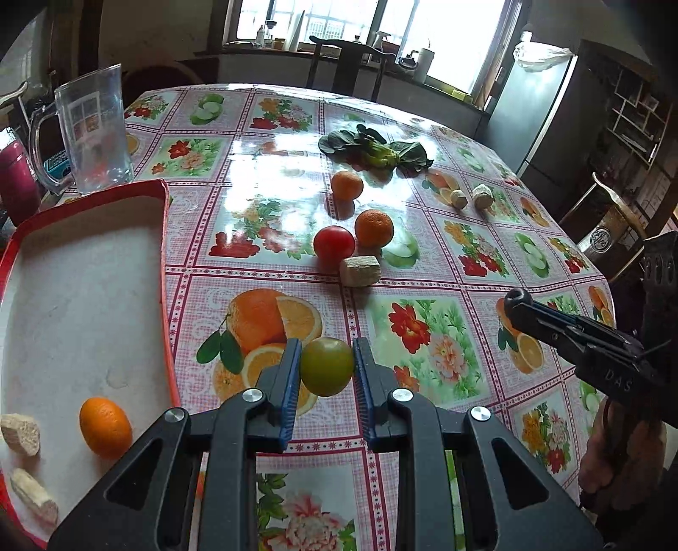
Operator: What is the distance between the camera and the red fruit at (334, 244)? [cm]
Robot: 19.9 cm
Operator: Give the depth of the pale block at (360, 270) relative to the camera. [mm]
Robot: 192 mm
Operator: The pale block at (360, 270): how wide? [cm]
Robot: 3.1 cm
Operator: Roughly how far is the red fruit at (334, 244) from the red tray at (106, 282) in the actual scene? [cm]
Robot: 18.9 cm
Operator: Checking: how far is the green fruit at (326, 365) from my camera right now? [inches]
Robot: 4.3 in
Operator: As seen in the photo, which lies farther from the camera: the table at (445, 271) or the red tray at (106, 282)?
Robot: The table
